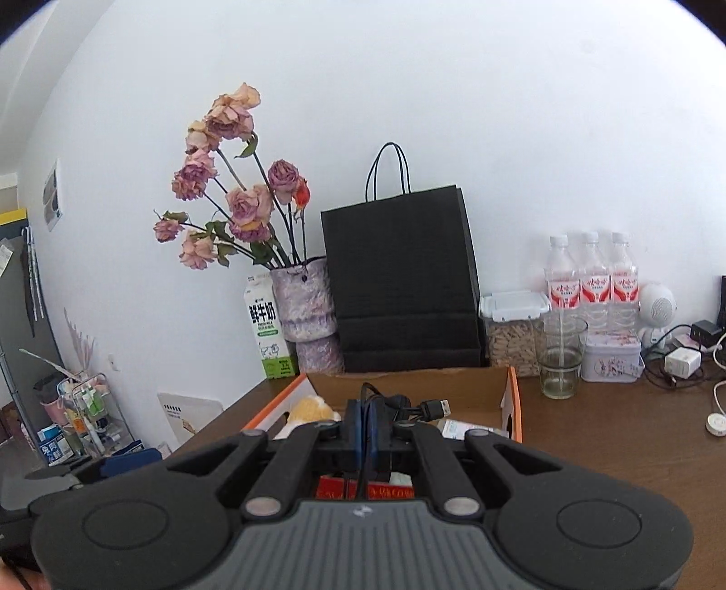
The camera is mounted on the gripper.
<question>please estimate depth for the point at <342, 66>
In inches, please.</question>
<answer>About 22 in.</answer>
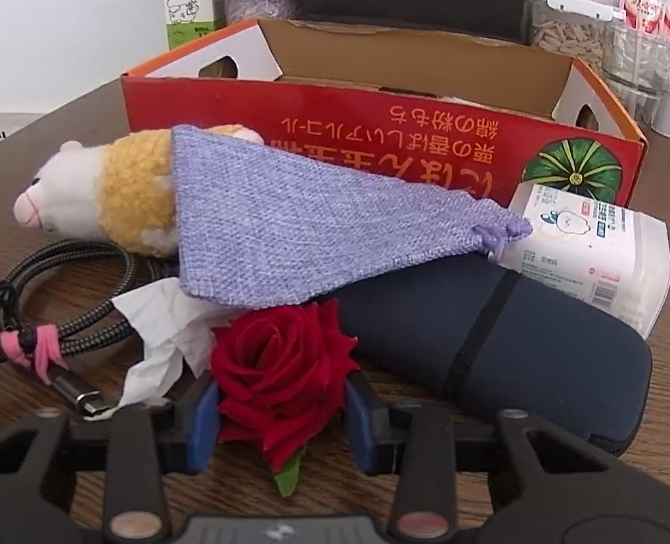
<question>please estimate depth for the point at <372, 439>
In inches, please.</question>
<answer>About 4 in.</answer>
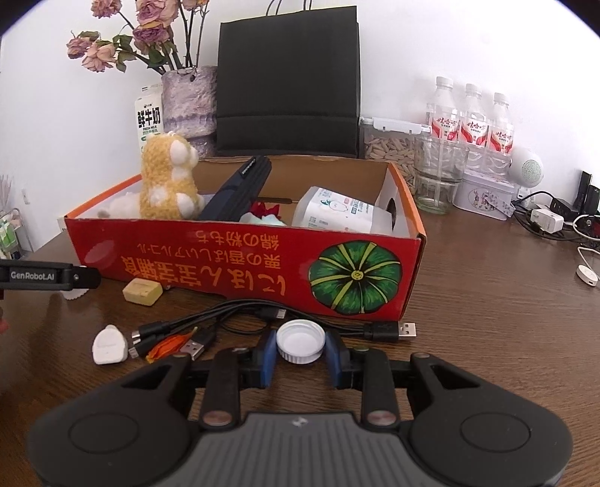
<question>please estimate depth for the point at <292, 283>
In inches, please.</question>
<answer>About 7 in.</answer>
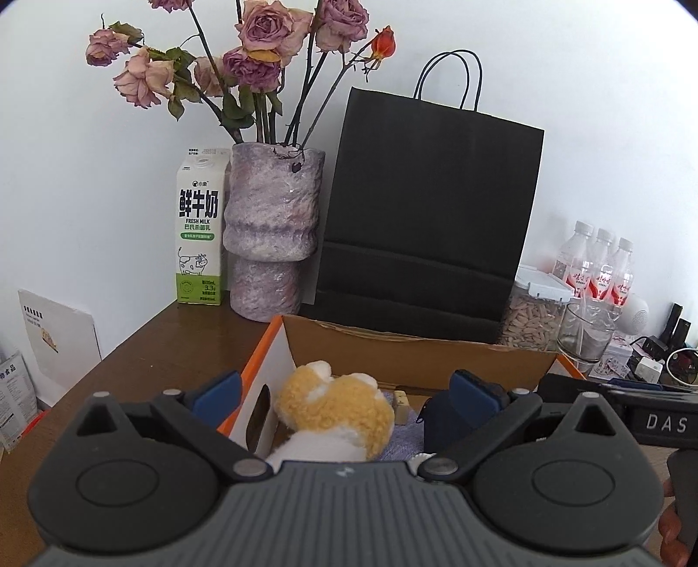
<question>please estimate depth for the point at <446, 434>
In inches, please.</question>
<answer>About 8 in.</answer>
